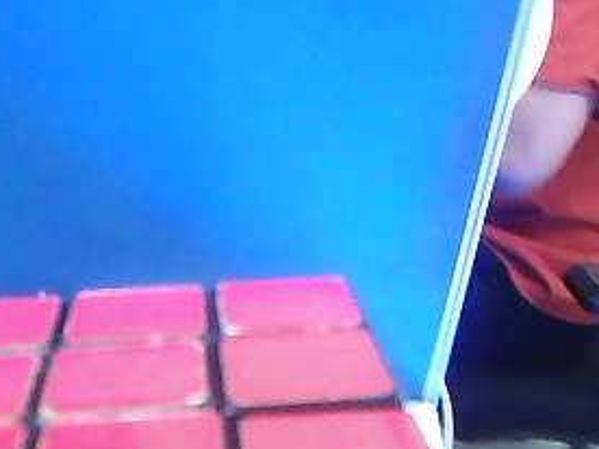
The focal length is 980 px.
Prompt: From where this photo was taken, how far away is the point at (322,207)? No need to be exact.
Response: Roughly 59cm.

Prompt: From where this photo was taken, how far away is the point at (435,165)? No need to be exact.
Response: Roughly 58cm.

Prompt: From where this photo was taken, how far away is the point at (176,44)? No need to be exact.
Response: Roughly 54cm.

